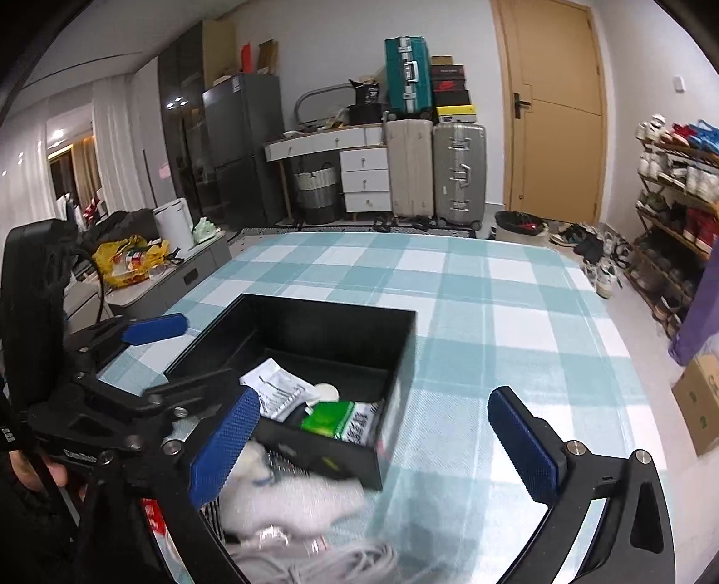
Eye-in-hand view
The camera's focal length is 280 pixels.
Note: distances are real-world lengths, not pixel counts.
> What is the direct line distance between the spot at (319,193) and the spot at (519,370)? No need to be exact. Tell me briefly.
Roughly 7 feet.
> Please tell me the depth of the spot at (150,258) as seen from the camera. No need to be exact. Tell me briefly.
Approximately 3 feet.
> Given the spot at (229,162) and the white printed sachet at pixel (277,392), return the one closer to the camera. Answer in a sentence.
The closer one is the white printed sachet at pixel (277,392).
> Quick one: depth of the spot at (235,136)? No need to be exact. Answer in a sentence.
It's roughly 7 feet from the lens.
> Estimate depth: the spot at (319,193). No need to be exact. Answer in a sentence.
Its depth is about 7 feet.
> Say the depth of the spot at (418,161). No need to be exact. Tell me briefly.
Looks like 6 feet.
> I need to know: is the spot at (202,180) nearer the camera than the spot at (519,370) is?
No.
